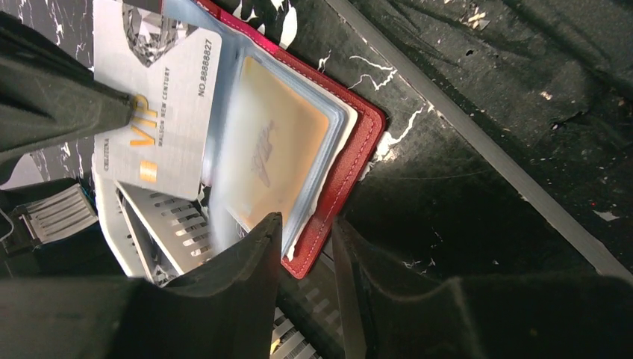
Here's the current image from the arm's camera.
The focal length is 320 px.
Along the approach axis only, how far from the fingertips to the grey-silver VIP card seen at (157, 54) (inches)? 1.9in along the approach axis.
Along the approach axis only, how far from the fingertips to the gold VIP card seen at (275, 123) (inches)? 1.2in along the approach axis.
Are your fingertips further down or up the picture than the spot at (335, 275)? The fingertips are further up in the picture.
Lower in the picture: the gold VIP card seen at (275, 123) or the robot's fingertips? The robot's fingertips are lower in the picture.
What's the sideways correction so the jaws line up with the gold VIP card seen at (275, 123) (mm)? 13mm left, more or less.
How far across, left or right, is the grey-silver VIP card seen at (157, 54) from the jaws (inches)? Around 2.5in left.
